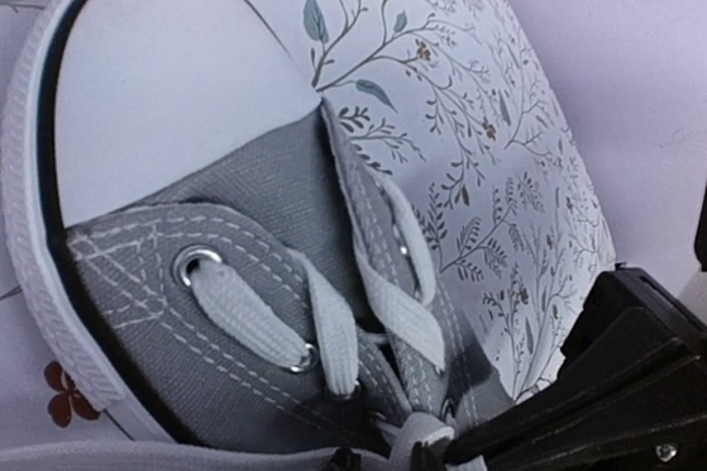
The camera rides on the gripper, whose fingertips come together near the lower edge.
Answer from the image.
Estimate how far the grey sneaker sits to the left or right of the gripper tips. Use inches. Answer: left by 1 inch
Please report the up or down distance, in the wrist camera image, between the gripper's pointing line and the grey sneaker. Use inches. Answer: up by 2 inches
